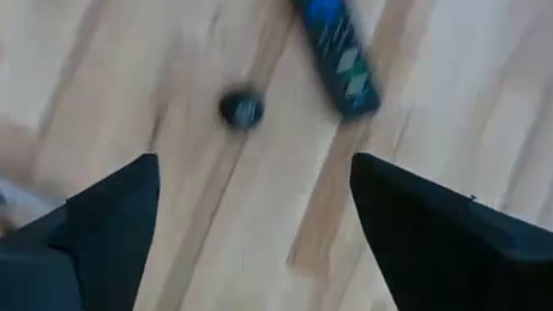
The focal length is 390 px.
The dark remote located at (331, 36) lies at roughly 302 millimeters from the camera.
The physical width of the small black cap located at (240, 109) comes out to 33 millimeters.
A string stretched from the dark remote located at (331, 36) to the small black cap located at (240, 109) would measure 92 millimeters.
